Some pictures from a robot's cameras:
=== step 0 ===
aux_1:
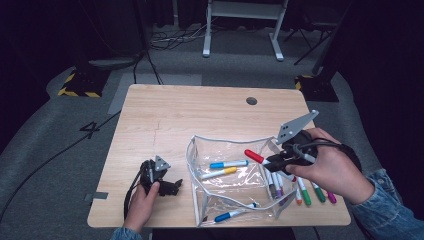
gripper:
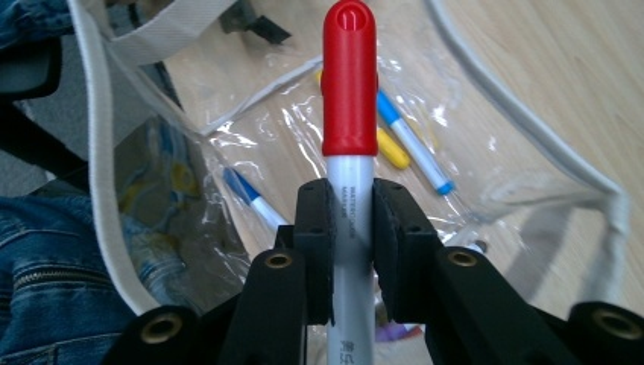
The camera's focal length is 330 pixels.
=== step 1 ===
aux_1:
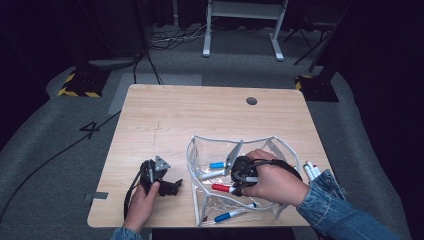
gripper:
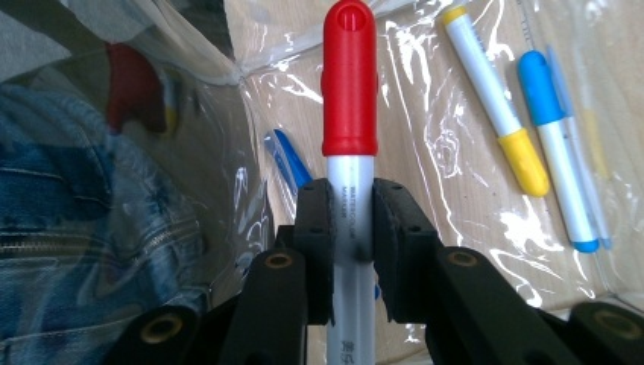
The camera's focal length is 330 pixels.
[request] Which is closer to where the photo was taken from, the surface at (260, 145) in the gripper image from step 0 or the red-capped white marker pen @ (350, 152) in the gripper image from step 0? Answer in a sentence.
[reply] It looks like the red-capped white marker pen @ (350, 152) in the gripper image from step 0 is nearer.
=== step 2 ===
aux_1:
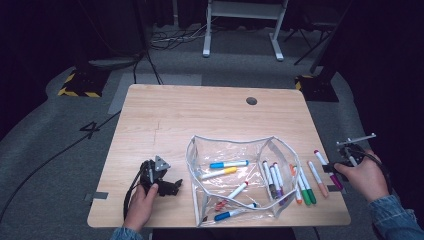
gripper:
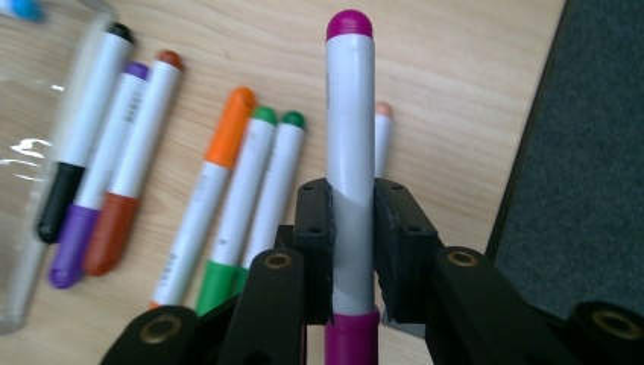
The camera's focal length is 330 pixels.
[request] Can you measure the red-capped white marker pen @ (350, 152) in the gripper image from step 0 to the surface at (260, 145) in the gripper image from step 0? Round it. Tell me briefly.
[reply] The distance is about 25cm.
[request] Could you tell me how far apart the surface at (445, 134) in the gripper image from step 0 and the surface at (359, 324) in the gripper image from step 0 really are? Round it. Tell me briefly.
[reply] About 29cm.
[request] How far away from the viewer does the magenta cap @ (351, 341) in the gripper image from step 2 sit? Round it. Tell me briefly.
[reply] Looks like 9cm.
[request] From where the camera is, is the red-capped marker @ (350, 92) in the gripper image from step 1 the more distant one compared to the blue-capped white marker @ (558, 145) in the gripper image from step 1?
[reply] nope
